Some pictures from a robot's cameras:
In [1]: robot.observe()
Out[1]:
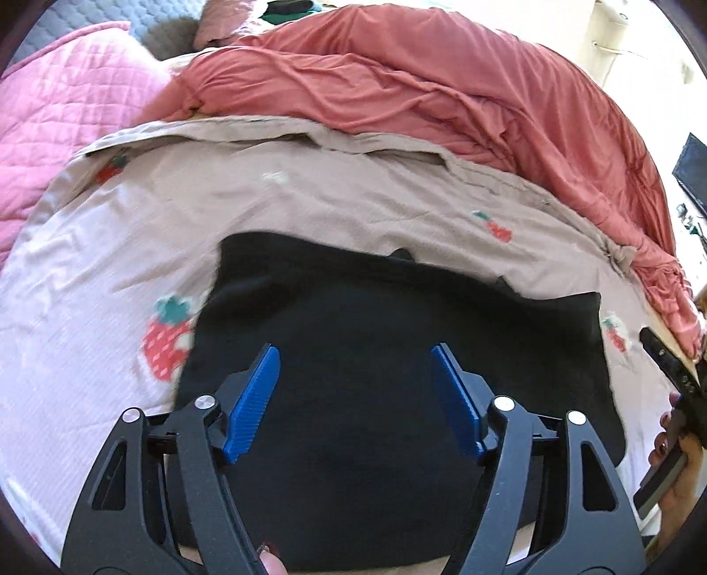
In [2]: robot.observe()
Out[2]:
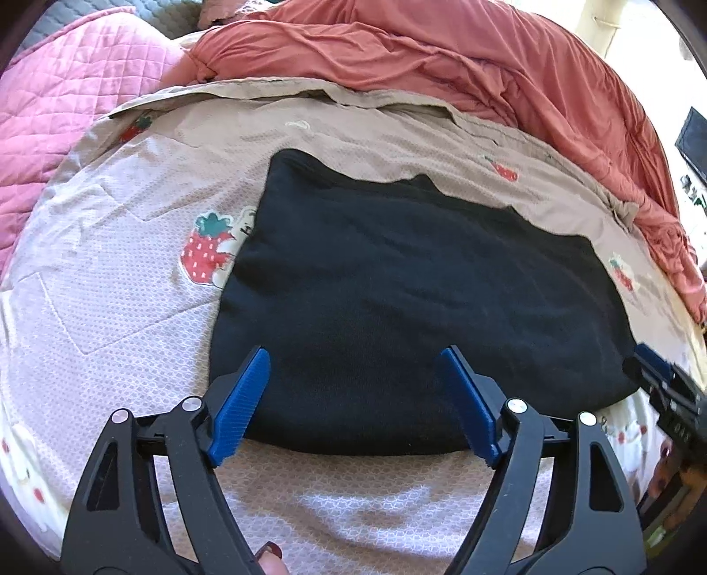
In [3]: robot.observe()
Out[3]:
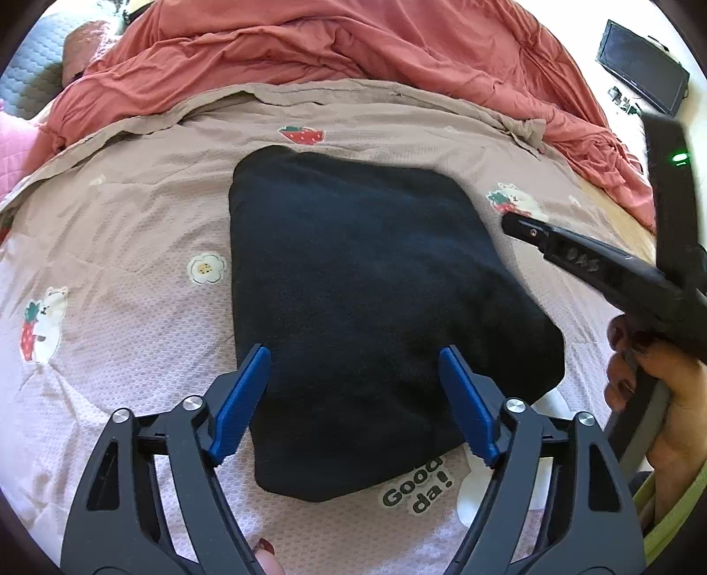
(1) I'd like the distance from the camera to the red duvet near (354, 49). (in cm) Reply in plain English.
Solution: It's about 39.4 cm away.
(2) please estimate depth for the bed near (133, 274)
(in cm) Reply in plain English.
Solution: Its depth is about 18.1 cm.
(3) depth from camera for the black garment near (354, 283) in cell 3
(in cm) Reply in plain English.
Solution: It's 14.5 cm away.
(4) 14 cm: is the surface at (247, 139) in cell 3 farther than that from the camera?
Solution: Yes
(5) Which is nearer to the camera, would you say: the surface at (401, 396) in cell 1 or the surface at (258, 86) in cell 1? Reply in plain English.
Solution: I'd say the surface at (401, 396) in cell 1.
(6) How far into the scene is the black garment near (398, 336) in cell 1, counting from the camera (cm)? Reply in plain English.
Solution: Looks like 19.0 cm.
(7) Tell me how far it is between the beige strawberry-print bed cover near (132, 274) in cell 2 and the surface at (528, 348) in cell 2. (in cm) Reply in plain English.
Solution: My estimate is 30.0 cm.
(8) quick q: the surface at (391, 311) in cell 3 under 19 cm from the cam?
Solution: Yes
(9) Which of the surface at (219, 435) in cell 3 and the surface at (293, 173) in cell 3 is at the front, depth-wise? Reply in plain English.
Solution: That's the surface at (219, 435) in cell 3.
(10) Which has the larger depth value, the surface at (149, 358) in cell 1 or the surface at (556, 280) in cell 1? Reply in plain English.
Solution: Farther: the surface at (556, 280) in cell 1
